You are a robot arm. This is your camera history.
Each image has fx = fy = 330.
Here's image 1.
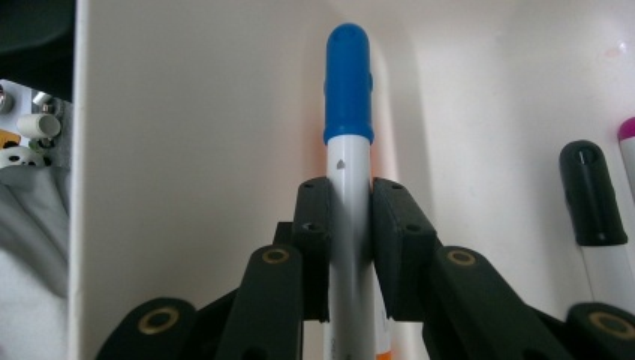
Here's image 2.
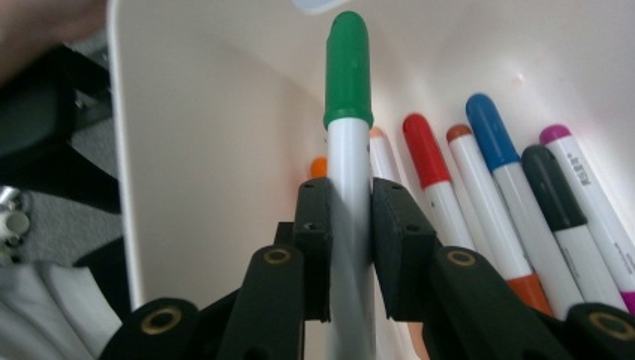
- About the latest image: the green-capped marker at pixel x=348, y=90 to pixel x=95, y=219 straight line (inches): 49.8
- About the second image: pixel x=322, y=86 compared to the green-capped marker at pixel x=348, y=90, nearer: green-capped marker at pixel x=348, y=90
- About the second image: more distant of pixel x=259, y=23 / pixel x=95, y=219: pixel x=95, y=219
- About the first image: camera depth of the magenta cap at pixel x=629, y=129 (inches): 5.7
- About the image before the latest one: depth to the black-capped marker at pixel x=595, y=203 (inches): 5.5
